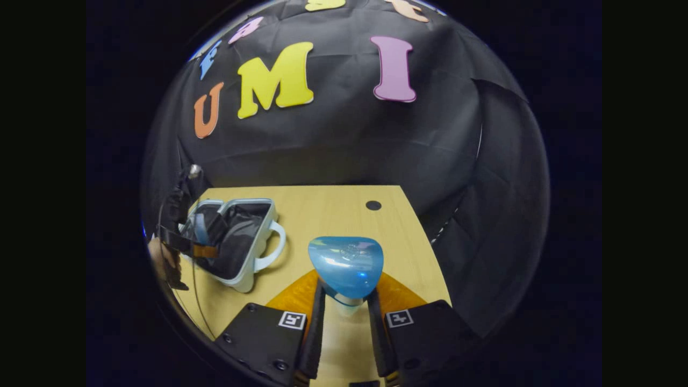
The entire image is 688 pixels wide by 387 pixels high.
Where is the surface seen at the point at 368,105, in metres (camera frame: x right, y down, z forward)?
(0.101, -0.442, 0.550)

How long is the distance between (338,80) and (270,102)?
0.28m

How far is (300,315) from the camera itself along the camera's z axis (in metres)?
0.07

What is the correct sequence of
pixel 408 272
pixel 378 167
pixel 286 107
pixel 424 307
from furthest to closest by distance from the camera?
pixel 378 167 > pixel 286 107 > pixel 408 272 > pixel 424 307

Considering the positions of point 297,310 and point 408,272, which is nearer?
point 297,310

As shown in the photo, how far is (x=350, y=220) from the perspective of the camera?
0.59m

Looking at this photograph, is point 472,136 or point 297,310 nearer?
point 297,310

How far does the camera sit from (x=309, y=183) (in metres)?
0.79

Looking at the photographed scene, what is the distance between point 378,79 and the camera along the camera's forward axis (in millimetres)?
469

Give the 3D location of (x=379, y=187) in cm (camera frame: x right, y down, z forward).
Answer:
(17.0, -11.4, 76.5)

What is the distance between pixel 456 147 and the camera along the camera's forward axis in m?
0.64

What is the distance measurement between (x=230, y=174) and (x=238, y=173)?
63 millimetres

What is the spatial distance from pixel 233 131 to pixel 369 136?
2.002 ft

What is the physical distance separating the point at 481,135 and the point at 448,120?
0.21 meters

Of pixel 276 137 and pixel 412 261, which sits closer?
pixel 412 261

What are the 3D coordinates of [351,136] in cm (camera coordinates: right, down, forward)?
(4.1, -32.7, 63.8)

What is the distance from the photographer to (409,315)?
0.07 meters

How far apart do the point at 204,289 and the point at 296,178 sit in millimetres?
642

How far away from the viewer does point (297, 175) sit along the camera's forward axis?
2.498 ft

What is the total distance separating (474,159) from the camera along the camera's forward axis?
659 mm

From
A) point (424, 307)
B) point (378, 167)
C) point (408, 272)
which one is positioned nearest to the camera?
point (424, 307)

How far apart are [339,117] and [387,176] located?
0.35 metres

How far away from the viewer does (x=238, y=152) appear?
2.260 ft
